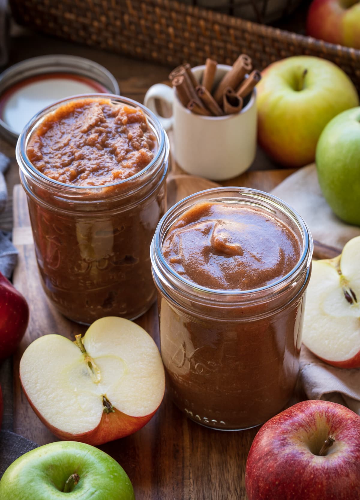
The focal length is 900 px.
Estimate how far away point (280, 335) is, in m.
0.469
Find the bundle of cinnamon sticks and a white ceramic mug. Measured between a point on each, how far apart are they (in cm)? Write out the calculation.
Bundle of cinnamon sticks: pixel (214, 93), depth ≈ 62.9 cm
White ceramic mug: pixel (208, 133), depth ≈ 60.0 cm
Difference across the image ≈ 3.2 cm
Depth difference = 62.9 − 60.0 = 2.9 cm
Straight-line distance = √(difference across the image² + depth difference²) = √(3.2² + 2.9²) = 4.3 cm
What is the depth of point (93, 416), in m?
0.482
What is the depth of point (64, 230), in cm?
50.4
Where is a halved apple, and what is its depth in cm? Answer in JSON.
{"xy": [95, 381], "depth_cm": 49.5}
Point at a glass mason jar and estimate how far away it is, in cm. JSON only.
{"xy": [232, 327], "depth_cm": 45.3}
